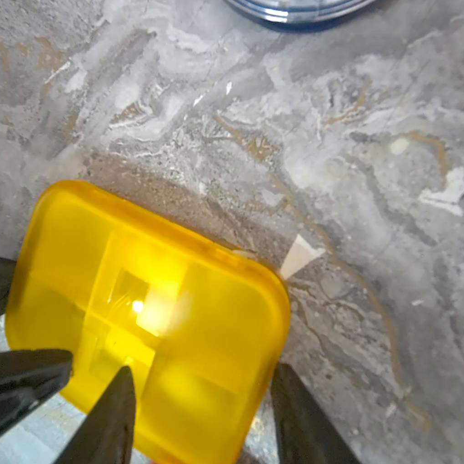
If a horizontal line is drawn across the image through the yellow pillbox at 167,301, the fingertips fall below it.
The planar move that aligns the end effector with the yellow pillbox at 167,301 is 14 mm left and 18 mm up.
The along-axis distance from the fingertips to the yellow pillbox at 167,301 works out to 14 mm.
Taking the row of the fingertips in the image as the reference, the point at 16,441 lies below it.
